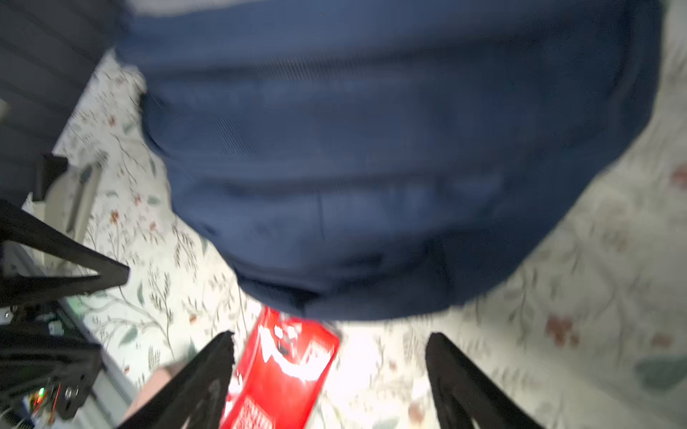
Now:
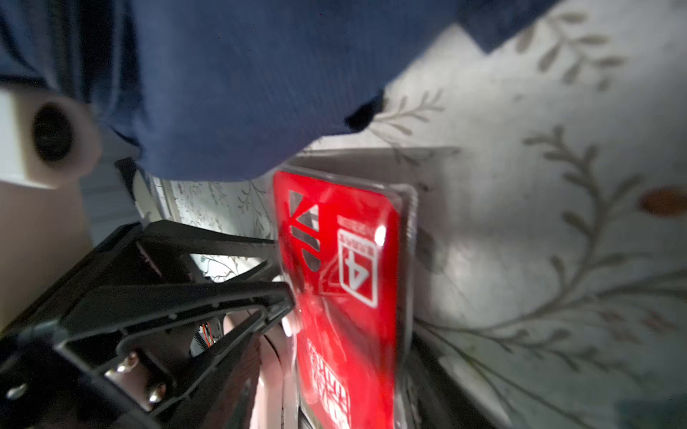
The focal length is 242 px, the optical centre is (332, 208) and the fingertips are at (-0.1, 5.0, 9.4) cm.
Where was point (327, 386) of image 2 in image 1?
[254, 426]
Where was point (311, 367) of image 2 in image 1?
[240, 418]
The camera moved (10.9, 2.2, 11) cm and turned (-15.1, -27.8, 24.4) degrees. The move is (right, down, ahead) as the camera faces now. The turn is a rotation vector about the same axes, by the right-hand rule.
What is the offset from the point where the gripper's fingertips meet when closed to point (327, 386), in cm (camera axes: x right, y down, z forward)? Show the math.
Match in image 1: (254, 426)
Lens distortion: small
Corrected for the turn = (254, 426) rotated by (15.1, 27.8, -24.4) degrees = (447, 326)
Disparity in x = 447 - 327 = 120 px
Pixels from centre = 447 - 332 = 115 px
Depth = (focal length * move right - pixels from centre * move ahead) / disparity = (242 * 10.9 - 115 * 11) / 120 = (2637.8 - 1265) / 120 = 1372.8 / 120 = 11.4 cm
Right of the camera: about -0.2 cm
Down from the camera: about 7.8 cm
From the fingertips = (right, down, depth) - fingertips = (-0.2, 7.8, 11.4) - (-0.1, 5.0, 9.4) = (-0.1, 2.8, 2.0) cm
Between the fingers? no
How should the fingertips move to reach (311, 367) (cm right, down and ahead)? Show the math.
Match in image 1: (240, 418)
Lens distortion: small
Corrected for the turn = (240, 418) rotated by (15.1, 27.8, -24.4) degrees = (432, 321)
Disparity in x = 432 - 311 = 121 px
Pixels from centre = 432 - 332 = 100 px
Depth = (focal length * move right - pixels from centre * move ahead) / disparity = (242 * 10.9 - 100 * 11) / 121 = (2637.8 - 1100) / 121 = 1537.8 / 121 = 12.7 cm
Right of the camera: about -1.1 cm
Down from the camera: about 7.8 cm
From the fingertips = (right, down, depth) - fingertips = (-1.1, 7.8, 12.7) - (-0.1, 5.0, 9.4) = (-1.0, 2.8, 3.3) cm
Between the fingers? no
